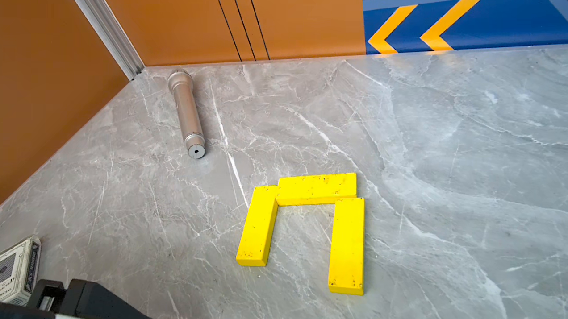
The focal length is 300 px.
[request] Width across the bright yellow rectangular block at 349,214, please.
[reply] 0.030 m
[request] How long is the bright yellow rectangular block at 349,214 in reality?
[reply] 0.090 m
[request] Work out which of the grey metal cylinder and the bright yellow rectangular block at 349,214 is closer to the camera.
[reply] the bright yellow rectangular block
